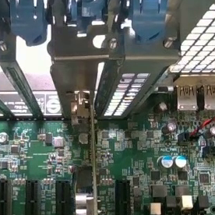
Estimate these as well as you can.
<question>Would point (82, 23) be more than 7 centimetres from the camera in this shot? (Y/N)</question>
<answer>Y</answer>
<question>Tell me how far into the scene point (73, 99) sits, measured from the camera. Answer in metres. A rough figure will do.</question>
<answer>That's 0.17 metres.</answer>
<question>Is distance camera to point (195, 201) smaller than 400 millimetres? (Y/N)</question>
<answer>Y</answer>
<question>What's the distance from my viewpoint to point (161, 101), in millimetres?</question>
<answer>I'd say 222 millimetres.</answer>
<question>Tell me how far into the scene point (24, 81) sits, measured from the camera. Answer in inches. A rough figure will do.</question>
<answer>Somewhere near 5 inches.</answer>
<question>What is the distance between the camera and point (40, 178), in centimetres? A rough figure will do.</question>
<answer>The camera is 21 centimetres from point (40, 178).</answer>
